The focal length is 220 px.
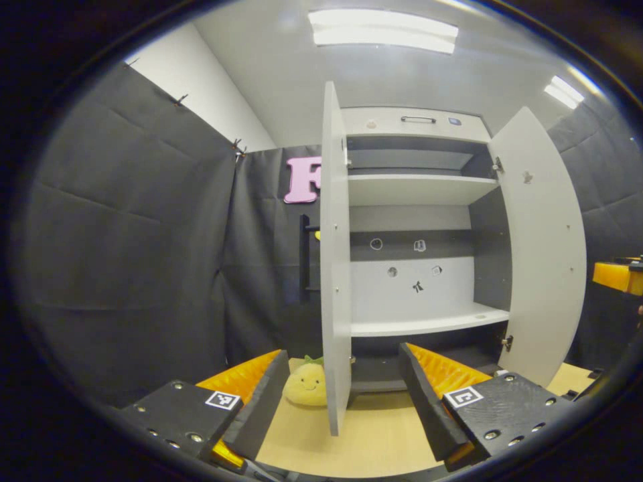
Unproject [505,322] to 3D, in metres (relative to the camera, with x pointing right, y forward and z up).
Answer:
(0.174, 0.134, -0.089)

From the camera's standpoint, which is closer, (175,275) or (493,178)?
(493,178)

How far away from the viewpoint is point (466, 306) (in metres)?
0.209

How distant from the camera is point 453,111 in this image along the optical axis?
157 mm

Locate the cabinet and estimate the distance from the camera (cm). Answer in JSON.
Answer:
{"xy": [412, 221], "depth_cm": 23.8}

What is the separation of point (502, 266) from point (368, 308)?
0.528 feet

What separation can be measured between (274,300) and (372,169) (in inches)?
10.46

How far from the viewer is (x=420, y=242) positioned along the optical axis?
23.9 cm

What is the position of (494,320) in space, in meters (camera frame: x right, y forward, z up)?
(0.149, 0.129, -0.080)

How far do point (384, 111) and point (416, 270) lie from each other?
0.682ft

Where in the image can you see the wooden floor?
(369, 442)

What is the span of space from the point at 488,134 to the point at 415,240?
170mm

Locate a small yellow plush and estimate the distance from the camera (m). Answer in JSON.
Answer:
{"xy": [307, 387], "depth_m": 0.218}

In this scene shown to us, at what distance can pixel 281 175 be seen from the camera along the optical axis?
36.5 cm

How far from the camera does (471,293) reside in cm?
21.6

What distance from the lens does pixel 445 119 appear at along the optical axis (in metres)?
0.159

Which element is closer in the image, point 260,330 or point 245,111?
point 260,330

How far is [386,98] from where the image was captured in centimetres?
47.4

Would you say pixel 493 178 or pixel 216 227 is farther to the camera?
pixel 216 227

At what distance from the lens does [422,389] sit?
0.067 metres
